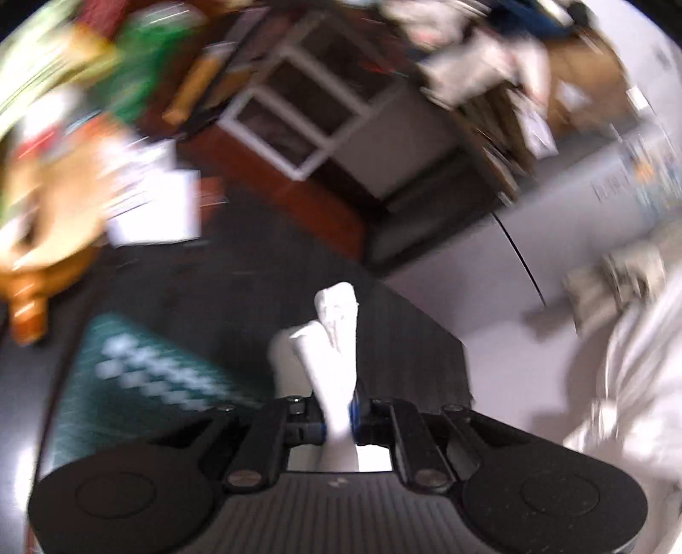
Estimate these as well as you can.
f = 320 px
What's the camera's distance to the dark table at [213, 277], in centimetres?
around 29.5cm
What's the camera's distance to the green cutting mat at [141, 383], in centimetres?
around 20.9cm
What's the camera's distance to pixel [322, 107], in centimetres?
around 106.1cm
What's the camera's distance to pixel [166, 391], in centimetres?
around 22.1cm
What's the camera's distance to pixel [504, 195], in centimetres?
around 87.3cm
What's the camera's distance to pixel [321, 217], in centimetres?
around 134.5cm
